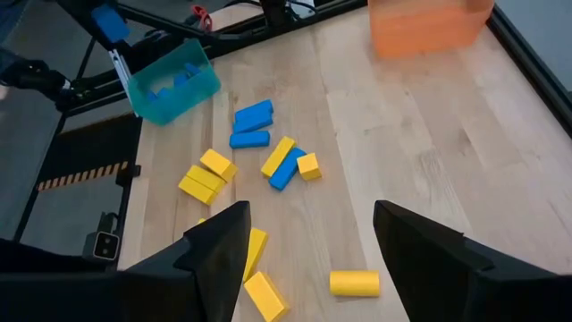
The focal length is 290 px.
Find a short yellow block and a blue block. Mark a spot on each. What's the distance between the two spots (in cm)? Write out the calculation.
Short yellow block: at (213, 160), depth: about 51.0 cm
Blue block: at (281, 178), depth: about 46.8 cm
Difference in the image plane: about 12.4 cm
Depth difference = 51.0 - 46.8 = 4.2 cm
Straight-line distance = sqrt(difference in the image plane^2 + depth difference^2) = sqrt(12.4^2 + 4.2^2) = 13.1 cm
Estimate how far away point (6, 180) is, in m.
2.097
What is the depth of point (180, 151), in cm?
58.4
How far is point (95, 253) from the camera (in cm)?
46.7
